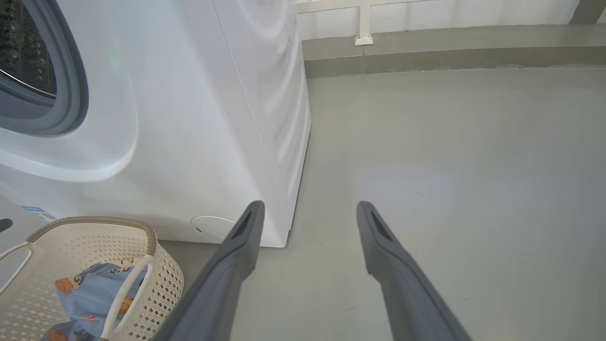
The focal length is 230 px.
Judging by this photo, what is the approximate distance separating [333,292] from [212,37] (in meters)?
0.39

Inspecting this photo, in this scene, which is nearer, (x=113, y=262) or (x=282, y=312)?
(x=282, y=312)

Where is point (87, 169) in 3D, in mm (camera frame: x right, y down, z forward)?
(-323, -1, 349)

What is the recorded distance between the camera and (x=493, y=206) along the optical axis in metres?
0.44

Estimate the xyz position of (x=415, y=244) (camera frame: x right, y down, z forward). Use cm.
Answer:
(20.4, 13.2, 41.8)

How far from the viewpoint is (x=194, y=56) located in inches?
7.19

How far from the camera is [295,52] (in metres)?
0.48

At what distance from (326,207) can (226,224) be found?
8.34 inches

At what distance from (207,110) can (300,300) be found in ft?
1.08

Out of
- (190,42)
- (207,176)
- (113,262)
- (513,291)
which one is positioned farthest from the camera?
(113,262)

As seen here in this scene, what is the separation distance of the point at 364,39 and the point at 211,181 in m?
0.84

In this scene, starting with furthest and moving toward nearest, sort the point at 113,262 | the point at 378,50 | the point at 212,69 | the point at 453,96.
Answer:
the point at 378,50 > the point at 453,96 > the point at 113,262 > the point at 212,69

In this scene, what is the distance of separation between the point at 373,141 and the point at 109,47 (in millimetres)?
554

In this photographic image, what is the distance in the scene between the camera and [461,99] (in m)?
0.69

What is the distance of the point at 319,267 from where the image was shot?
41.7 cm

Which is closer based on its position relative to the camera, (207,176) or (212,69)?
(212,69)

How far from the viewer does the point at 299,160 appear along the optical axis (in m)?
0.54

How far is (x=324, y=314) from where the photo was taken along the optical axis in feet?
1.20

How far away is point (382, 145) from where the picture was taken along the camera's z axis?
60.7cm

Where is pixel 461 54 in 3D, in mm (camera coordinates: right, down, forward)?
(545, -392, 781)

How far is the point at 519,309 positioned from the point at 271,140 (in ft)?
1.43

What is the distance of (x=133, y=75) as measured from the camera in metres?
0.20

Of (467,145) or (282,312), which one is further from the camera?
(467,145)
